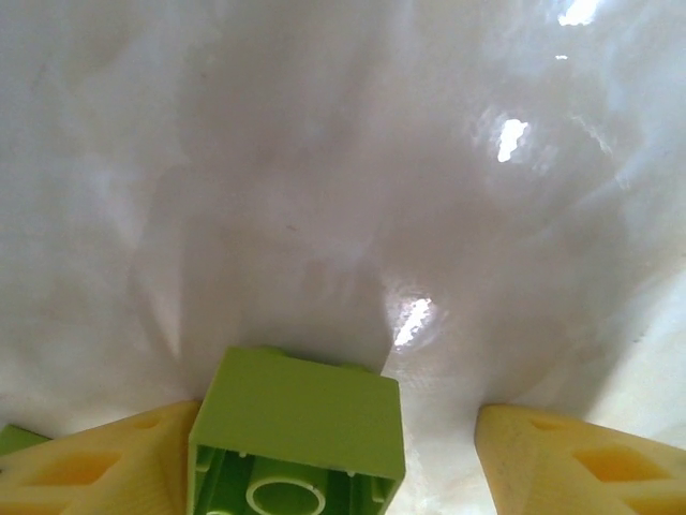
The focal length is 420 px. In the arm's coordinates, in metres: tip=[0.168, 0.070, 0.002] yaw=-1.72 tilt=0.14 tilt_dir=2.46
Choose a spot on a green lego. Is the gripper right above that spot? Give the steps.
Green lego: pixel (294, 437)
Going straight down, the gripper lands at: (346, 421)
Gap right in the image: about -0.007 m
Gap up in the image: about 0.024 m (measured parallel to the ground, though from here the point appears below the landing spot)
Image right, in the arm's axes = (cos(yaw), sin(yaw)) = (cos(-1.72), sin(-1.72)) = (-0.149, -0.989)
Image up, in the arm's axes = (-sin(yaw), cos(yaw)) = (0.989, -0.149)
Move = gap right * image right + gap up * image up = -0.007 * (-0.149, -0.989) + 0.024 * (0.989, -0.149) = (0.025, 0.003) m
New position = tip + move = (0.168, 0.070) + (0.025, 0.003) = (0.193, 0.073) m
Length of the move = sqrt(0.025^2 + 0.003^2) = 0.025 m
Lined up (within 0.02 m)? 0.025 >= 0.02, so no
